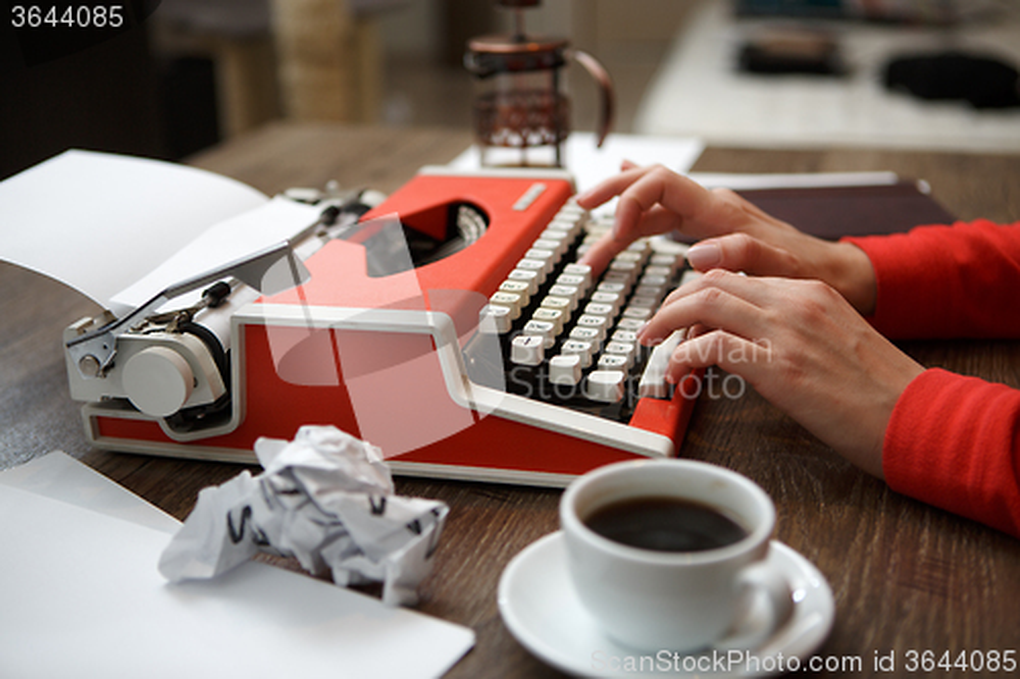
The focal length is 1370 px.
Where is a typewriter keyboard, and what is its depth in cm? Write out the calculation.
Pixel: (584, 319)
Edge pixels: (564, 404), (608, 223)
Size in the image = √((608 - 564)² + (404 - 223)²) = 186 px
Real size ≈ 10.9 cm
Depth = focal length × real size / size in the image = 1370 × 10.9 / 186 = 80.3 cm
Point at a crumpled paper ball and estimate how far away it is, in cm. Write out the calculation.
Pixel: (313, 516)
Edge pixels: (188, 516), (445, 518)
Size in the image = √((445 - 188)² + (518 - 516)²) = 257 px
Real size ≈ 12.0 cm
Depth = focal length × real size / size in the image = 1370 × 12.0 / 257 = 64.0 cm
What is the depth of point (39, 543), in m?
0.689
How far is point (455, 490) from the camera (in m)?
0.725
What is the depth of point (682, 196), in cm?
90.2
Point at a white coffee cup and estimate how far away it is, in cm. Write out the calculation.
Pixel: (674, 578)
Edge pixels: (562, 523), (790, 598)
Size in the image = √((790 - 562)² + (598 - 523)²) = 240 px
Real size ≈ 9.9 cm
Depth = focal length × real size / size in the image = 1370 × 9.9 / 240 = 56.5 cm
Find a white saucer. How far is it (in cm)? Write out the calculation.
Pixel: (600, 655)
Edge pixels: (502, 614), (829, 631)
Size in the image = √((829 - 502)² + (631 - 614)²) = 327 px
Real size ≈ 14.1 cm
Depth = focal length × real size / size in the image = 1370 × 14.1 / 327 = 59.1 cm
